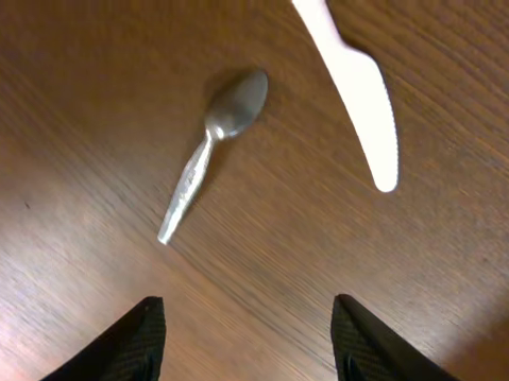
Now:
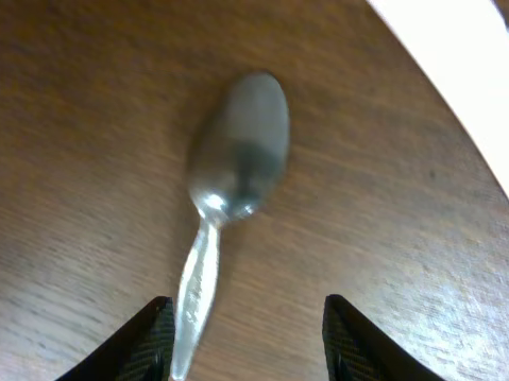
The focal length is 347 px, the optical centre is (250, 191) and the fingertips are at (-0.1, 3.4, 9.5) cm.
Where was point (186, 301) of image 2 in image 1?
[181, 186]
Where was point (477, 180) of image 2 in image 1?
[360, 163]
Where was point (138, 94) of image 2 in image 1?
[196, 63]
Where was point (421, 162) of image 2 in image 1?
[331, 144]
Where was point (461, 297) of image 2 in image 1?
[338, 236]
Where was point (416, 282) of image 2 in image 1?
[315, 218]
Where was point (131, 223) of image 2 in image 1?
[168, 132]
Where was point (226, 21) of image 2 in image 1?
[250, 39]
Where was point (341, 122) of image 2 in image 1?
[295, 108]
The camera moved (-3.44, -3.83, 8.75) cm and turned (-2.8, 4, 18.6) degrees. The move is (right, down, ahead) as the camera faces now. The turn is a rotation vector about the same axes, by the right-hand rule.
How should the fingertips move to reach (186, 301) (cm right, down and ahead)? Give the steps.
Match in image 1: (181, 186)
Lens distortion: small
Corrected for the turn = (181, 186) rotated by (2.8, -4, -18.6) degrees = (155, 196)
Disparity in y = 196 - 301 = -105 px
Pixels from centre = 196 - 191 = 5 px
Depth = (focal length * move down - pixels from centre * move ahead) / disparity = (347 * (-3.83) - 5 * 8.75) / (-105) = (-1329.01 - 43.75) / (-105) = -1372.76 / (-105) = 13.1 cm
Right of the camera = (x - centre x) * depth / focal length = (186 - 250) * 13.1 / 347 = -2.4 cm
Down from the camera = (y - centre y) * depth / focal length = (301 - 191) * 13.1 / 347 = 4.2 cm
Offset = (right, down, depth) - fingertips = (-2.4, 4.2, 13.1) - (-0.1, 3.4, 9.5) = (-2.3, 0.8, 3.6) cm
Between the fingers? no
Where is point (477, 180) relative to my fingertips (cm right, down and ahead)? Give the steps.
Match in image 1: (360, 163)
Lens distortion: small
Corrected for the turn = (360, 163) rotated by (2.8, -4, -18.6) degrees = (318, 117)
Disparity in x = 318 - 477 = -159 px
Pixels from centre = 318 - 250 = 68 px
Depth = (focal length * move right - pixels from centre * move ahead) / disparity = (347 * (-3.44) - 68 * 8.75) / (-159) = (-1193.68 - 595) / (-159) = -1788.68 / (-159) = 11.2 cm
Right of the camera = (x - centre x) * depth / focal length = (477 - 250) * 11.2 / 347 = 7.3 cm
Down from the camera = (y - centre y) * depth / focal length = (180 - 191) * 11.2 / 347 = -0.4 cm
Offset = (right, down, depth) - fingertips = (7.3, -0.4, 11.2) - (-0.1, 3.4, 9.5) = (7.4, -3.8, 1.7) cm
Between the fingers? no
